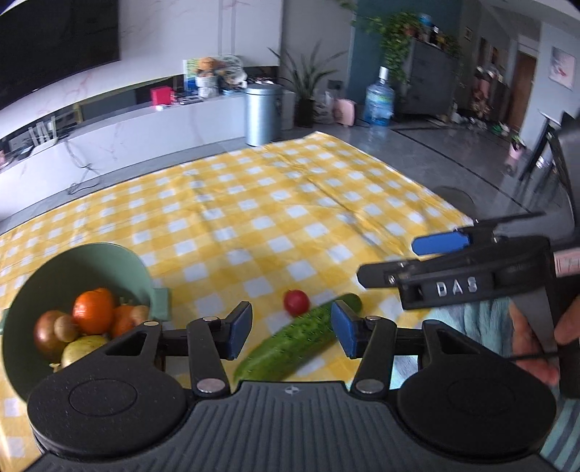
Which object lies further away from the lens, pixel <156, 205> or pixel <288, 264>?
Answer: Pixel <156, 205> is further.
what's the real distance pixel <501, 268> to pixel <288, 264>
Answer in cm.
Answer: It's about 27.8 cm.
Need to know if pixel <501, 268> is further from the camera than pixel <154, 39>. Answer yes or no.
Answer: No
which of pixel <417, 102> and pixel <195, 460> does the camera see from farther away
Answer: My answer is pixel <417, 102>.
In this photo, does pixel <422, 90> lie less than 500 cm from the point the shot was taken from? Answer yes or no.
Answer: Yes
